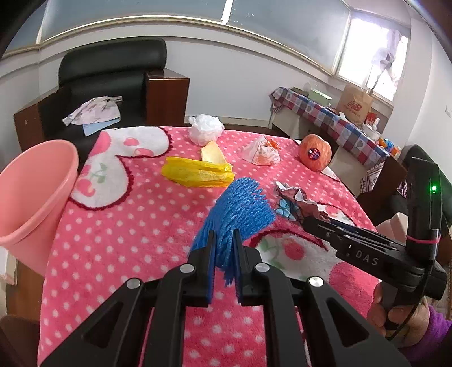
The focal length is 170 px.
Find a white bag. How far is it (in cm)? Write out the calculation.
Location: (206, 129)
Edges: (188, 130), (223, 130)
Size in pixels = 223 - 188 = 35 px
Actual size ≈ 6.3 cm
Depth = focal length × actual size / size in pixels = 170 × 6.3 / 35 = 30.6 cm
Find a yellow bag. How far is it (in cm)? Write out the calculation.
Location: (187, 172)
Edges: (196, 186), (199, 160)
Size in pixels = √((199 - 196)² + (186 - 160)²) = 26 px
Actual size ≈ 3.5 cm
Depth = focal length × actual size / size in pixels = 170 × 3.5 / 26 = 22.9 cm
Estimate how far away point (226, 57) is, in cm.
119.1
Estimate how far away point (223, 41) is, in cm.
104.6
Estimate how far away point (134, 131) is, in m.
0.304
